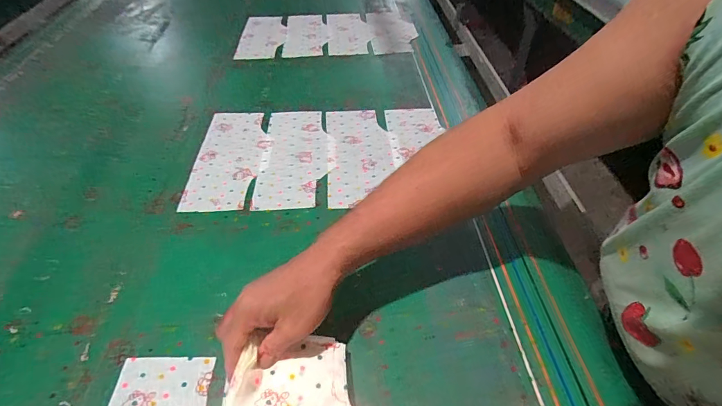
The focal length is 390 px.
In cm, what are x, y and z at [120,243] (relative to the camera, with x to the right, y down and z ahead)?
(-35.1, 5.9, 56.3)

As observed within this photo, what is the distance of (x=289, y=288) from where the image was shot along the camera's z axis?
373mm

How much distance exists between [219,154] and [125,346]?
0.365m

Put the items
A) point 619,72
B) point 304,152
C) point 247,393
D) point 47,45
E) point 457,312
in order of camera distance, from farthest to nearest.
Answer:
point 47,45 → point 304,152 → point 457,312 → point 247,393 → point 619,72

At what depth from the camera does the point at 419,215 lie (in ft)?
1.317

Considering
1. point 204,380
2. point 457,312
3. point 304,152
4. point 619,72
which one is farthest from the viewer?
point 304,152

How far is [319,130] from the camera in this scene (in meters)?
0.765

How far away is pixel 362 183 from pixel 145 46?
848 mm

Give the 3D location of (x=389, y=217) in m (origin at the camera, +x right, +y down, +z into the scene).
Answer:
(0.030, 0.015, 0.398)

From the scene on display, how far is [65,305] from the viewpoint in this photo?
49.8cm

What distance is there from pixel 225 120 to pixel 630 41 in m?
0.694

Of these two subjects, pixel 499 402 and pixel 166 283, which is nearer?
pixel 499 402

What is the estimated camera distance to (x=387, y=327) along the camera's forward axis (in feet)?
1.542

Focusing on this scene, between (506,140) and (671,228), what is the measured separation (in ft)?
0.495

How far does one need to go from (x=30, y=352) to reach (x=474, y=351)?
1.714 ft

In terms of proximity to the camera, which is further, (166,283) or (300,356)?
(166,283)

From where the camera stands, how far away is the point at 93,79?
92.4 cm

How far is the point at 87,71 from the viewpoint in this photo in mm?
938

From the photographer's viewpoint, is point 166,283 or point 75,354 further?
point 166,283

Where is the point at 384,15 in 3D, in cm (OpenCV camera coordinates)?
(7.3, -59.1, 121.7)

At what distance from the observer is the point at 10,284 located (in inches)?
20.61

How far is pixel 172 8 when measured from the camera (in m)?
1.261

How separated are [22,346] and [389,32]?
1045 mm
